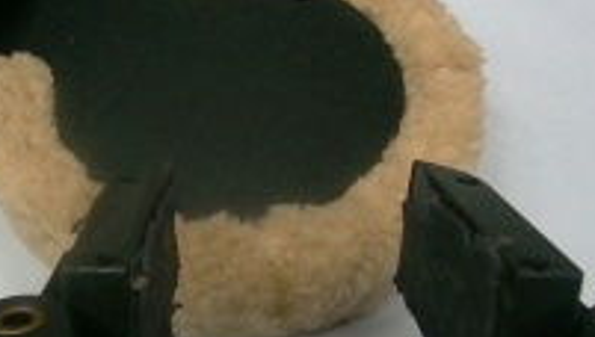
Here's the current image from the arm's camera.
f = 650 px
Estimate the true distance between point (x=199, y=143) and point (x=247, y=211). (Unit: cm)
Approximately 2.6 centimetres.
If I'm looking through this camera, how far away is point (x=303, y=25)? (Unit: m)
About 0.181 metres.
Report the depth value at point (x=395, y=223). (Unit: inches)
Roughly 5.1 inches from the viewpoint.
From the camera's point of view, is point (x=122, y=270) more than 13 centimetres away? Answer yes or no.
No.
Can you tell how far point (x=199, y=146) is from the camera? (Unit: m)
That's 0.149 metres.
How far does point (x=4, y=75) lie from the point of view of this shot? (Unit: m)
Roughly 0.154 metres from the viewpoint.
